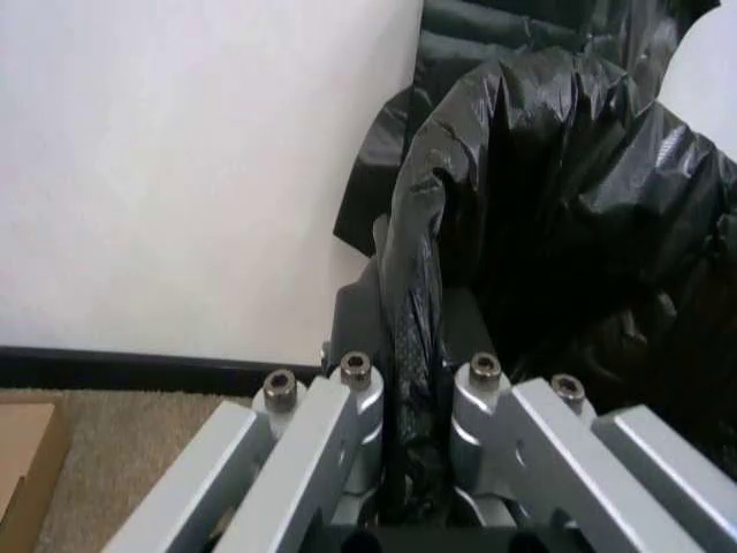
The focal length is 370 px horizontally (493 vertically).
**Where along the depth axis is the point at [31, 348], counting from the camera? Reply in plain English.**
Roughly 45.5 centimetres from the viewpoint.

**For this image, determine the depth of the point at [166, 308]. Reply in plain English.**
About 45.9 centimetres.

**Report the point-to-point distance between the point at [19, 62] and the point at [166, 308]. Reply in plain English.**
Best guess: 22.9 centimetres.

